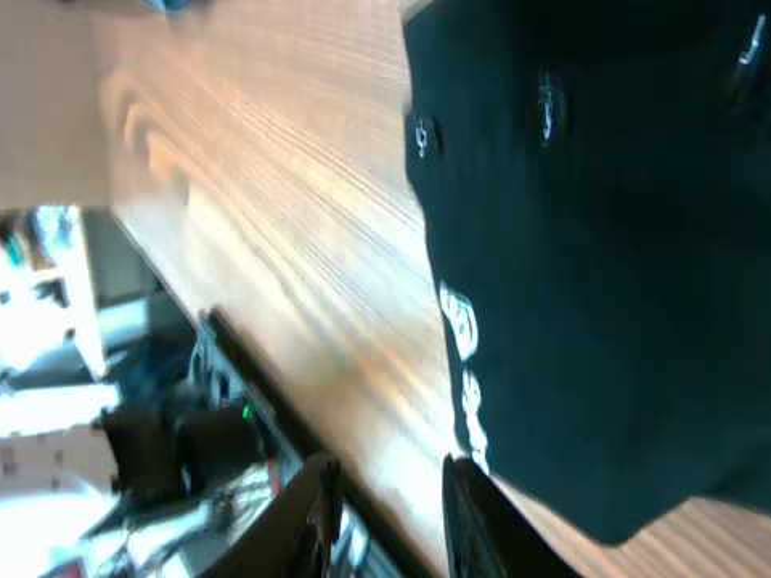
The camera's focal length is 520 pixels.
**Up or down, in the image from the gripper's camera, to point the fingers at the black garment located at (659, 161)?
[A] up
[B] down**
[A] up

